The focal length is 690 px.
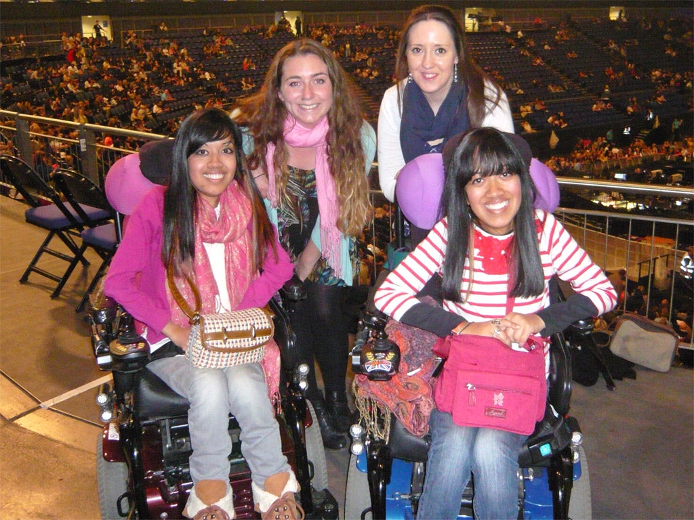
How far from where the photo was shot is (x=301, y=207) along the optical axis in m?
2.71

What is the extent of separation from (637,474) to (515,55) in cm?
2548

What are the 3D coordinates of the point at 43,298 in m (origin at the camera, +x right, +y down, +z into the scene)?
(-2.04, 0.26, 4.61)

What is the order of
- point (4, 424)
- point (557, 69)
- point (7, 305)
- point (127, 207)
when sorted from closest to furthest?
1. point (127, 207)
2. point (4, 424)
3. point (7, 305)
4. point (557, 69)

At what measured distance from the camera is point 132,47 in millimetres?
20750

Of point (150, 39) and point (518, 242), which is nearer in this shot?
point (518, 242)

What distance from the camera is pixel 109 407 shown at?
2.32m

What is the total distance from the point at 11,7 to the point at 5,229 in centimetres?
1769

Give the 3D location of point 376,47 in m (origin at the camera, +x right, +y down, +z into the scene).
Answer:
(1.08, -7.82, 25.28)

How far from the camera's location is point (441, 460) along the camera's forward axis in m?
1.91

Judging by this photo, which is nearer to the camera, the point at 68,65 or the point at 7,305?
the point at 7,305

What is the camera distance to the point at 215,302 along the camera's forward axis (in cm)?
237

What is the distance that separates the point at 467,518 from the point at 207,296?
1101mm

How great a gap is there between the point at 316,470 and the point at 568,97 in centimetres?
2348

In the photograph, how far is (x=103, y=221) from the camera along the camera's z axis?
4.70 meters

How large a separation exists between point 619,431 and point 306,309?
1.45 m

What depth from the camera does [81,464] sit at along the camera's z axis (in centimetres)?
286

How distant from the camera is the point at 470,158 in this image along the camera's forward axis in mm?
2029

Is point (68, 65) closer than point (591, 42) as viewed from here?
Yes

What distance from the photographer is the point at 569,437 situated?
6.44 ft

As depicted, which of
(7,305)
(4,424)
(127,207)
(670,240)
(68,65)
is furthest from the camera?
(68,65)

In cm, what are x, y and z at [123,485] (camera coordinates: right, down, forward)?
(-78, 79, 239)

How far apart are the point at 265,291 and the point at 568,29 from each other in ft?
101
